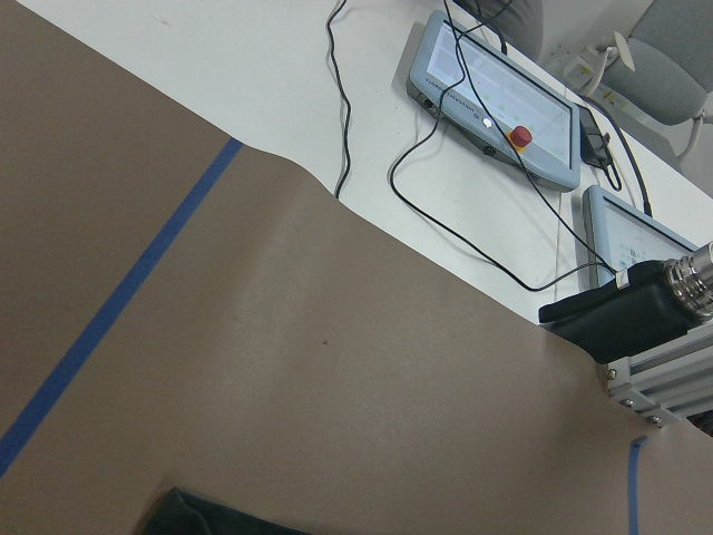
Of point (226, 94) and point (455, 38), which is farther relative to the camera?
point (455, 38)

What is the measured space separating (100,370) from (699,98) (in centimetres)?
224.7

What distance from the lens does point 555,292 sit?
66.3 centimetres

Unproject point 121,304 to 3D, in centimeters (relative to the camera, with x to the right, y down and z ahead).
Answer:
(-13.1, 1.9, 29.0)

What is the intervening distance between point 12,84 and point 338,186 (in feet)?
1.039

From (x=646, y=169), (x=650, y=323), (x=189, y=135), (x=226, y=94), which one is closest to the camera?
(x=189, y=135)

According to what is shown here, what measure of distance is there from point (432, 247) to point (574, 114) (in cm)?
44.6

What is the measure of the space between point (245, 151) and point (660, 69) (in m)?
1.949

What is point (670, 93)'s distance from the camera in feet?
6.156

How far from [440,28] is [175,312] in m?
0.671

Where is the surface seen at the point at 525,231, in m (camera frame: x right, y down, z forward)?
(0.225, -0.053, 0.695)

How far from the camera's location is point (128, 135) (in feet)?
1.130

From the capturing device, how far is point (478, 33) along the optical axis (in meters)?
0.889

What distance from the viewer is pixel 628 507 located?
1.312 feet

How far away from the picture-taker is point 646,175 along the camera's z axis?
3.119 ft

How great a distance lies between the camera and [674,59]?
5.981ft

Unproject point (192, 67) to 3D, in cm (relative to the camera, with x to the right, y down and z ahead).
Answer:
(-17.7, -21.8, 55.5)

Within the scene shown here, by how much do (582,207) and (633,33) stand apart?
54.41 inches

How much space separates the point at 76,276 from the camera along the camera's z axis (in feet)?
0.934

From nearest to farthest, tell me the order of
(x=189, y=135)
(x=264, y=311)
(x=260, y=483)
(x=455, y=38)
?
(x=260, y=483) < (x=264, y=311) < (x=189, y=135) < (x=455, y=38)

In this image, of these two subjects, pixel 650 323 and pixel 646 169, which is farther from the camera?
pixel 646 169

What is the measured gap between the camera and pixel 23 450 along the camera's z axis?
23.6 centimetres

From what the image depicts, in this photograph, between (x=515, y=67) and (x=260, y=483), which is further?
(x=515, y=67)
